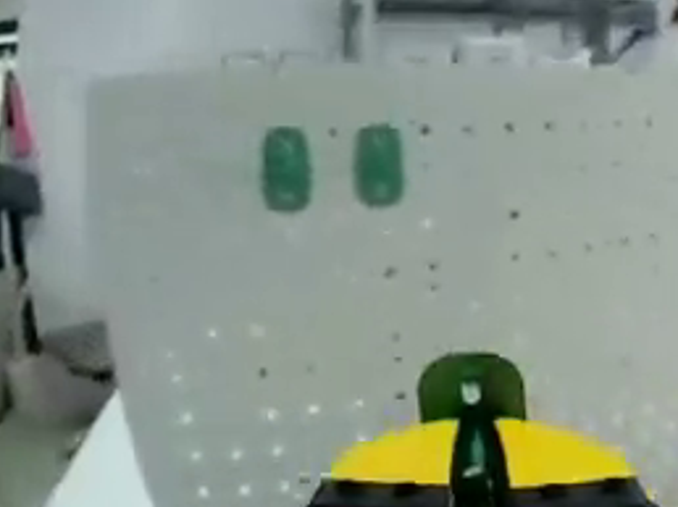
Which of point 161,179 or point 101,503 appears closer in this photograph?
point 161,179

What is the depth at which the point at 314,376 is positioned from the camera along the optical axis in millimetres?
320

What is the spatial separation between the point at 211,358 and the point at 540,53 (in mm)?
2307

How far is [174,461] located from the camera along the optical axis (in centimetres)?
32.1

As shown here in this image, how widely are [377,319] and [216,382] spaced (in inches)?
3.97

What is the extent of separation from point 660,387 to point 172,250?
34.1 cm

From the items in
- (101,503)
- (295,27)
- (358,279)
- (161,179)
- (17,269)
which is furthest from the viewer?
(295,27)

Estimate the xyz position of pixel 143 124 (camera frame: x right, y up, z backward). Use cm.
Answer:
(-10.9, 6.5, -28.7)

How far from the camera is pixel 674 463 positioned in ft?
1.209

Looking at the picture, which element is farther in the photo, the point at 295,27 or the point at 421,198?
the point at 295,27

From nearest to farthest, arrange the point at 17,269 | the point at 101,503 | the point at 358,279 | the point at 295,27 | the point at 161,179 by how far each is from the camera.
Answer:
the point at 161,179 < the point at 358,279 < the point at 101,503 < the point at 17,269 < the point at 295,27

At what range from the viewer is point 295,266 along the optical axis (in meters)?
0.308

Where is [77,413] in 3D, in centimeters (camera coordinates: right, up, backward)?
(-119.5, -74.3, -225.1)

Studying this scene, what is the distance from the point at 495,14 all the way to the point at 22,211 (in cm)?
253.2

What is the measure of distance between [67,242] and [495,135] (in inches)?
99.43

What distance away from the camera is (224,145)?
0.962 ft

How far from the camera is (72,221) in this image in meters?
2.417

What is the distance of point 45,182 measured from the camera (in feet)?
7.788

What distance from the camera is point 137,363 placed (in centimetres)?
30.8

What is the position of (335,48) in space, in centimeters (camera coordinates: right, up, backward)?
(-4.2, 98.9, -260.7)

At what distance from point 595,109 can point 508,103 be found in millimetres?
61

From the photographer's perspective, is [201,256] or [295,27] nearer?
[201,256]

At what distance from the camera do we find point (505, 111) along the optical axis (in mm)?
306
